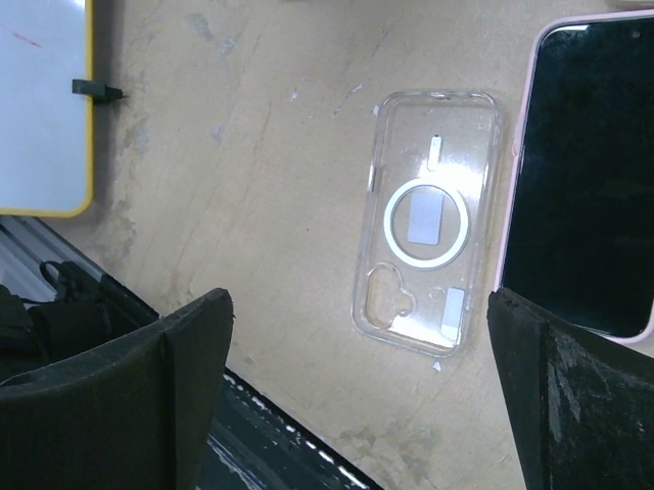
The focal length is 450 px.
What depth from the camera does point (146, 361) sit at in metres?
0.093

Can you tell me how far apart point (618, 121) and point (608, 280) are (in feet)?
0.243

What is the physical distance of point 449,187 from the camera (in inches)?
10.06

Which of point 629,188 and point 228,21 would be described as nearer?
point 629,188

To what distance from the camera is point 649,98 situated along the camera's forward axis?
18.6cm

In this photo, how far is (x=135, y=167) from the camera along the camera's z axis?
0.448 m

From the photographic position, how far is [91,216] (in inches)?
19.75

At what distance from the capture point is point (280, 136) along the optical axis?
0.334m

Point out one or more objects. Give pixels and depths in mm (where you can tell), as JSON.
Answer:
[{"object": "pink case", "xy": [603, 174], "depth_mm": 199}, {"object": "clear phone case", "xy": [429, 219]}]

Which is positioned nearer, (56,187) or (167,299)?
(167,299)

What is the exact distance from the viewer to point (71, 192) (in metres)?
0.456

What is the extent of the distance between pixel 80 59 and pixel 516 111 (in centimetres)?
40.6

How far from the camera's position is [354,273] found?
0.298 meters

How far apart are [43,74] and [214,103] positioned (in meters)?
0.183

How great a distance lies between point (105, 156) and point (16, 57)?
108mm

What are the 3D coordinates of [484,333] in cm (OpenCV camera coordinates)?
(9.0, 5.0, 24.5)

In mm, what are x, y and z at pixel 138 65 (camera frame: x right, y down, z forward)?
(-178, -171, 439)

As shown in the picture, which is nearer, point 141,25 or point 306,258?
point 306,258
